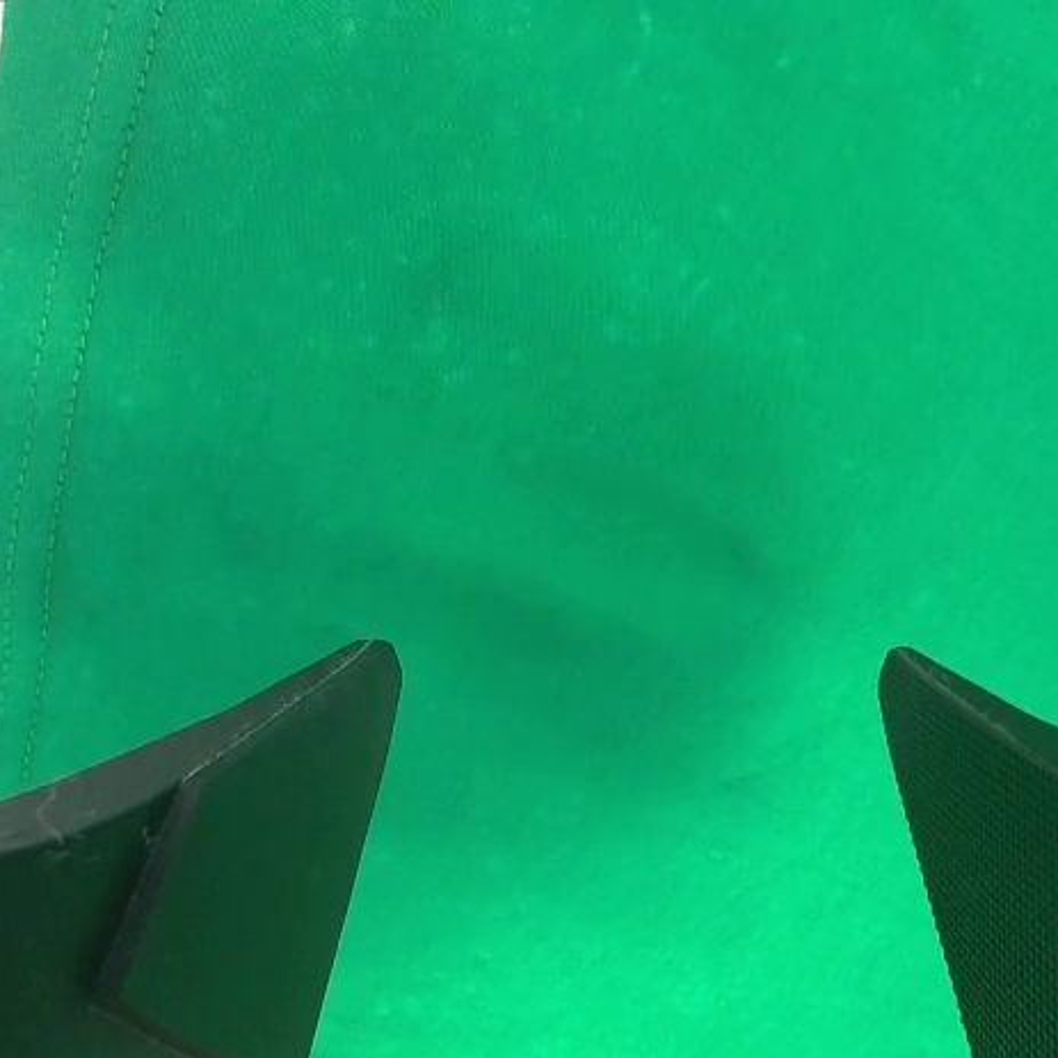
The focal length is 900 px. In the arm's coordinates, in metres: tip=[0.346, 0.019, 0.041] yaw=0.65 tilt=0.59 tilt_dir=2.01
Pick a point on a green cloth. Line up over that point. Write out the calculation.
Green cloth: pixel (650, 359)
Spot straight below the gripper: (615, 610)
Gap right in the picture ≈ 0.006 m
Gap up in the picture ≈ 0.048 m
Picture right, in the arm's axes = (cos(yaw), sin(yaw)) = (cos(0.65), sin(0.65)) = (0.796, 0.605)
Picture up, in the arm's axes = (-sin(yaw), cos(yaw)) = (-0.605, 0.796)
Move = gap right × picture right + gap up × picture up = 0.006 × (0.796, 0.605) + 0.048 × (-0.605, 0.796) = (-0.024, 0.042) m
Target = tip + move = (0.346, 0.019) + (-0.024, 0.042) = (0.322, 0.061) m
Length of the move = √((-0.024)² + 0.042²) = 0.048 m
Lined up to begin with (within 0.02 m)? 0.048 ≥ 0.02, so no
